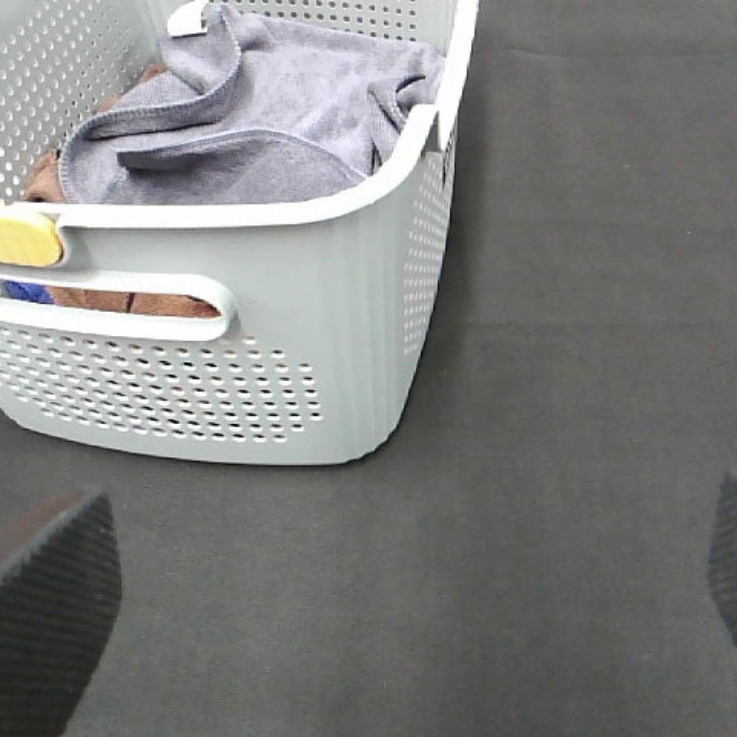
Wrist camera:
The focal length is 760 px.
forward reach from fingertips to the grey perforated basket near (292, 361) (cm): 20.4
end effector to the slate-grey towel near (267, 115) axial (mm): 426
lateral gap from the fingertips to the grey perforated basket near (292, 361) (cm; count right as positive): -4.9
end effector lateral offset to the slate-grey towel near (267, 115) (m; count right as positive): -0.089
